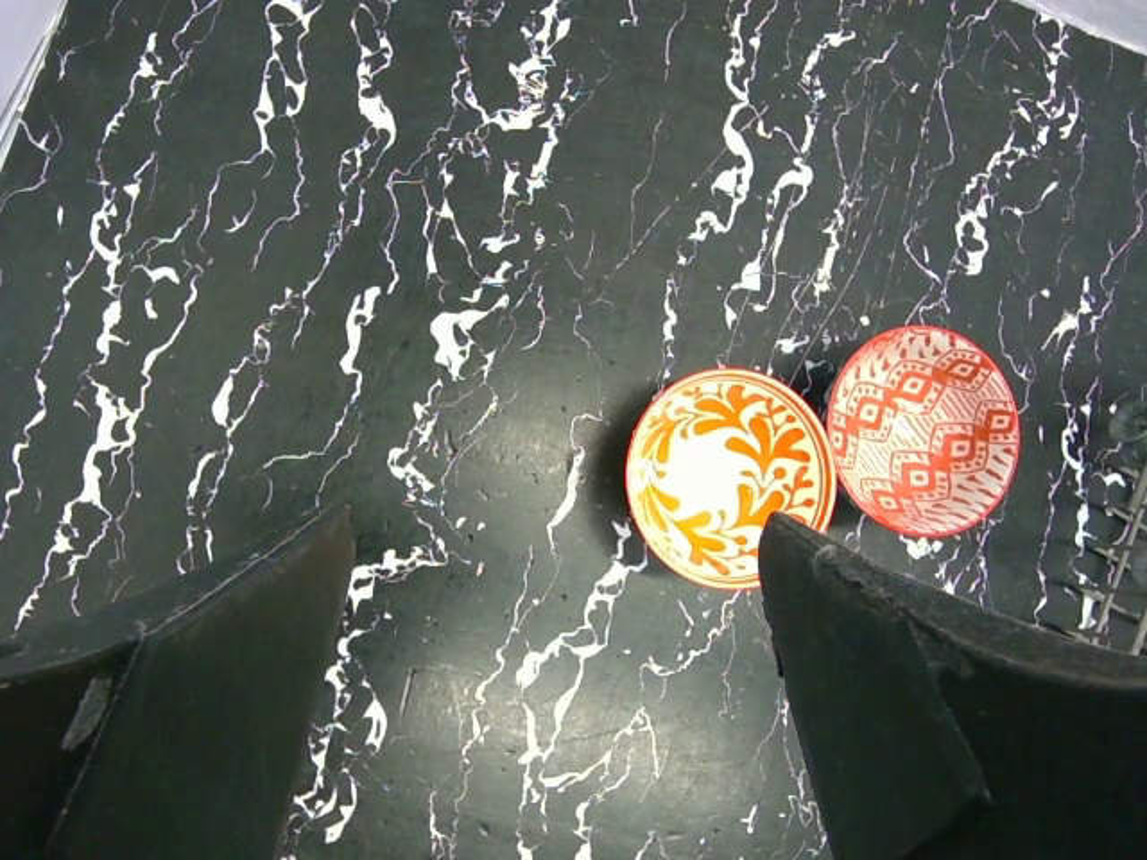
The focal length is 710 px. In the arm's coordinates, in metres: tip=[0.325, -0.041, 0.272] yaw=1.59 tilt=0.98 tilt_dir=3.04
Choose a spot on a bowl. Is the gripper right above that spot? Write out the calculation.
Bowl: at (922, 407)
Where the gripper would land: (480, 511)
Error right in the image ≈ 0.267 m
Error up in the image ≈ 0.064 m
Image right, in the arm's axes = (cos(yaw), sin(yaw)) = (cos(1.59), sin(1.59)) = (-0.019, 1.000)
Image up, in the arm's axes = (-sin(yaw), cos(yaw)) = (-1.000, -0.019)
Move = error right × image right + error up × image up = 0.267 × (-0.019, 1.000) + 0.064 × (-1.000, -0.019) = (-0.069, 0.266) m
Goal = tip + move = (0.325, -0.041) + (-0.069, 0.266) = (0.256, 0.225) m
Distance to move = √((-0.069)² + 0.266²) = 0.275 m
Lined up (within 0.02 m)? 0.275 ≥ 0.02, so no
